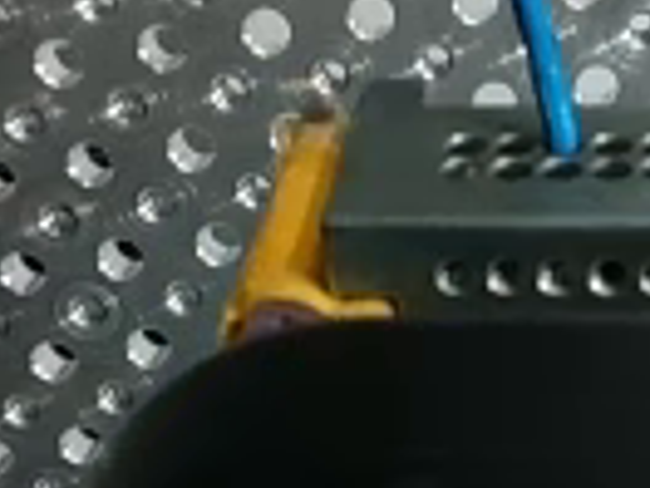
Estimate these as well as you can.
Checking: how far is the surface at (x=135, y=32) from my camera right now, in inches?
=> 11.5in.
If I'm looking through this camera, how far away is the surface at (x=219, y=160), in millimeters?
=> 300mm.
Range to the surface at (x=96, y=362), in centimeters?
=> 32.0cm.
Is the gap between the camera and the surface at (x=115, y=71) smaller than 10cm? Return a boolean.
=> False
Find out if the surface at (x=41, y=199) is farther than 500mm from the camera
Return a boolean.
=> False
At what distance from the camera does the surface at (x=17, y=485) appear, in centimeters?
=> 33.4cm.
